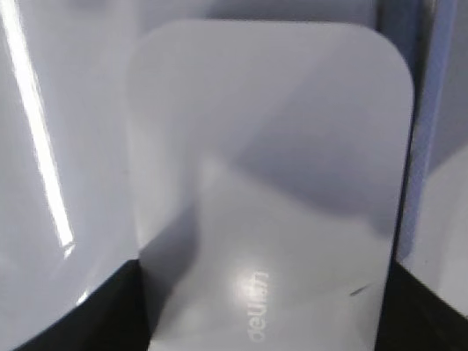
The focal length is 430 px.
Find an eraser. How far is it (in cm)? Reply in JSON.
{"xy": [269, 176], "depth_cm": 9.4}
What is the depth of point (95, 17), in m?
0.115
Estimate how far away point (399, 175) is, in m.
0.091
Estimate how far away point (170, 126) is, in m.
0.093
